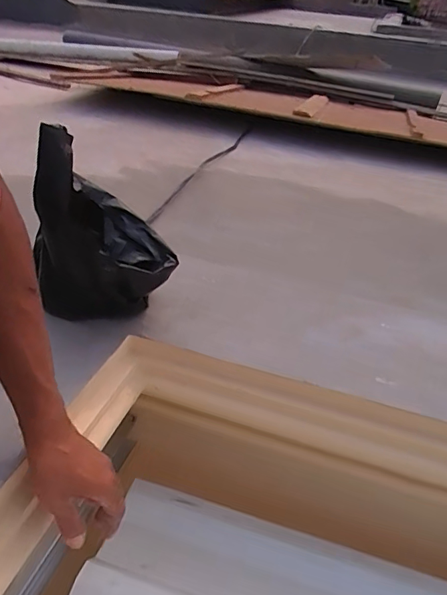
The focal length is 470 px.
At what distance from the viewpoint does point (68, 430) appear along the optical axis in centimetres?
43.3

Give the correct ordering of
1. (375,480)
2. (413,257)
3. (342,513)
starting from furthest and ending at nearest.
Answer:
(413,257) → (342,513) → (375,480)

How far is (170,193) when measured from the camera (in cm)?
132.1

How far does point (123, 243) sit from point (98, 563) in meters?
0.443

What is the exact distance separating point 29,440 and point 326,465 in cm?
46.6

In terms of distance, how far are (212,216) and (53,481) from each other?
0.871 metres

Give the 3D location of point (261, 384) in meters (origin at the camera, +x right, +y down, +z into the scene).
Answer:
(0.048, 0.110, 0.600)

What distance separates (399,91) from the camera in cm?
237.2

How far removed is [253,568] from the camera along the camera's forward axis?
70.4 centimetres

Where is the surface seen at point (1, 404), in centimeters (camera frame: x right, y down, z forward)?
(-23.6, 11.4, 50.5)

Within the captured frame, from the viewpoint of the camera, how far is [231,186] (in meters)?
1.370

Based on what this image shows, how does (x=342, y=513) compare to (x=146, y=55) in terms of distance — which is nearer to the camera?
(x=342, y=513)

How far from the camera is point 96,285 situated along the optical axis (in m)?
0.602

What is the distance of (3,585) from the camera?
0.424 m

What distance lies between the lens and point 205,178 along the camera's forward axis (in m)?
1.364

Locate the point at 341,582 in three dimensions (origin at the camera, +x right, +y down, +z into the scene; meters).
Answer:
(0.173, 0.418, 0.695)

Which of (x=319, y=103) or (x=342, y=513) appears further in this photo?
(x=319, y=103)

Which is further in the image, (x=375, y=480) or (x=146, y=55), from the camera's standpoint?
(x=146, y=55)

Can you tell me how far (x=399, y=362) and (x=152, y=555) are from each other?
0.453 m

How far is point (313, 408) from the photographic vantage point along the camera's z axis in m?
0.588

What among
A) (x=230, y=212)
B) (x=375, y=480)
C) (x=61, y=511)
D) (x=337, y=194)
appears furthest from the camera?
(x=337, y=194)

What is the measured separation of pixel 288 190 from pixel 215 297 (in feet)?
2.475

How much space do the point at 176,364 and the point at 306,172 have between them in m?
1.020
